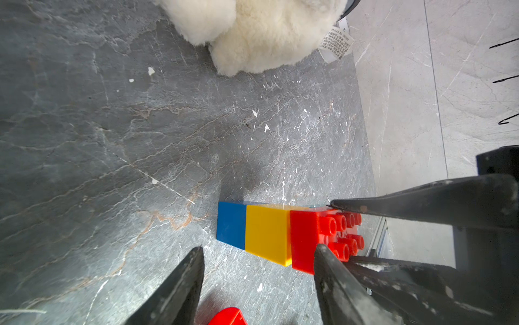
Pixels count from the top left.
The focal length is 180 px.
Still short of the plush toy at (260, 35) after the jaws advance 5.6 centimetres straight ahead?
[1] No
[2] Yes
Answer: [2] Yes
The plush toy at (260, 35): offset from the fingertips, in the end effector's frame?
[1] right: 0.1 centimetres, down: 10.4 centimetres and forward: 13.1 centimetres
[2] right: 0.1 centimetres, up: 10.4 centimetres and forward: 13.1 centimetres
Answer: [2] right: 0.1 centimetres, up: 10.4 centimetres and forward: 13.1 centimetres
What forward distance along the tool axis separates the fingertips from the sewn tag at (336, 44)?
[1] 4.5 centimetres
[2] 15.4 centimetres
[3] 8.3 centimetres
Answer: [2] 15.4 centimetres
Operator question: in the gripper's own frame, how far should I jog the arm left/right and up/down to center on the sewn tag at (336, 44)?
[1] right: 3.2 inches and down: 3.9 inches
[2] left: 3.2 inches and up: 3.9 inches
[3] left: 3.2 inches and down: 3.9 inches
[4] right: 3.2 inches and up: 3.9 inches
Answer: [4] right: 3.2 inches and up: 3.9 inches
